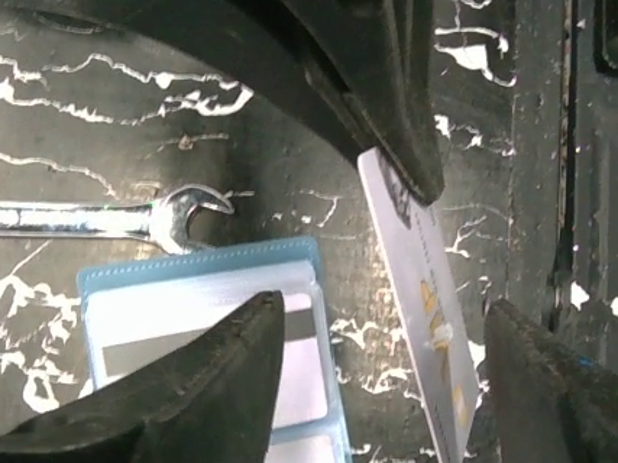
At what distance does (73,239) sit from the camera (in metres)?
0.290

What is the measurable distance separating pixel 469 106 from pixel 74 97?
0.190m

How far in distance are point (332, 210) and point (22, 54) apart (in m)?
0.156

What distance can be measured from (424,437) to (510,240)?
10.7cm

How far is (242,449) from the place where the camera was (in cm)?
11.2

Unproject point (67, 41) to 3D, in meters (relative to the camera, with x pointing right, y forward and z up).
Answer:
(-0.109, 0.302, 0.087)

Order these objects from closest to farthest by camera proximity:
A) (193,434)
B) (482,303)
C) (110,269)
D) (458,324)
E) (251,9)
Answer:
(193,434) → (251,9) → (458,324) → (110,269) → (482,303)

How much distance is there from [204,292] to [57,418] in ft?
0.628

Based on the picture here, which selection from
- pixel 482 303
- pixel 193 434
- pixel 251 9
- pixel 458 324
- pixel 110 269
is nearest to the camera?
pixel 193 434

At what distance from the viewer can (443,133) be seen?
0.314m

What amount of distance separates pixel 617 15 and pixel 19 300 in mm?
334

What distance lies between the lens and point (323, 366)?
0.894 ft

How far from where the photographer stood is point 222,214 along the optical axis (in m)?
0.297

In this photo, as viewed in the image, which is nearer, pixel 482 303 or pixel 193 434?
pixel 193 434

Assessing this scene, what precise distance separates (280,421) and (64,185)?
141 mm

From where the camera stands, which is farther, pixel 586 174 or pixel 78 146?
pixel 586 174

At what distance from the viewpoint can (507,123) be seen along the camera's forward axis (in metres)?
0.319

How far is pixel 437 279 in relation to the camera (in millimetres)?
169

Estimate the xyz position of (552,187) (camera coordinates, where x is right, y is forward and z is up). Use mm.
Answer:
(131, 322, 24)

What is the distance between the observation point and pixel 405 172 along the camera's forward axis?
154 millimetres

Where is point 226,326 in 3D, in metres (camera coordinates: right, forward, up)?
(-0.015, 0.121, -0.018)

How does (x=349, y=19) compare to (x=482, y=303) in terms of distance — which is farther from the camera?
(x=482, y=303)

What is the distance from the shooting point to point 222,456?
0.100 m
